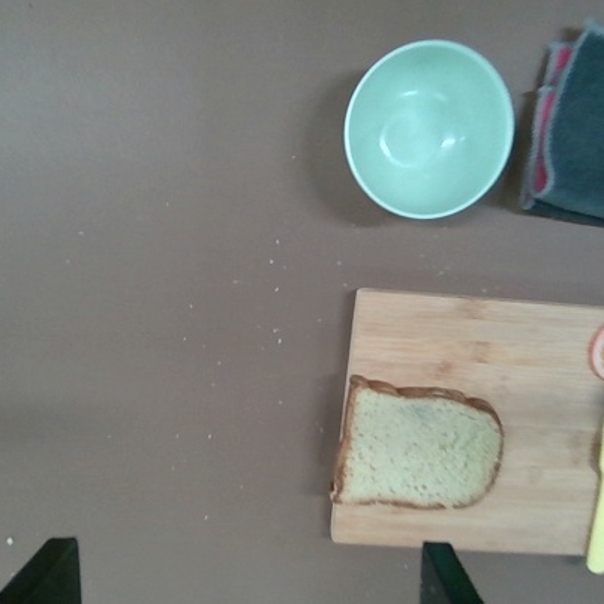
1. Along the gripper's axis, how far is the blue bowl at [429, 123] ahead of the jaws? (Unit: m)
0.304 metres ahead.
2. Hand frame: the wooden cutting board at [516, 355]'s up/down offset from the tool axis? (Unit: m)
Should be 0.011 metres up.
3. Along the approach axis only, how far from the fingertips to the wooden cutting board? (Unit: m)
Around 0.333 metres to go.
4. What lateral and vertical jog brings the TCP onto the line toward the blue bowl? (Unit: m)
Shift 0.117 metres right and 0.195 metres up.
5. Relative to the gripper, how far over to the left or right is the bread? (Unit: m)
I'd say 0.124 metres right.
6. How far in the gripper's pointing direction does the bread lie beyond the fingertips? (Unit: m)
About 0.330 metres along the axis.
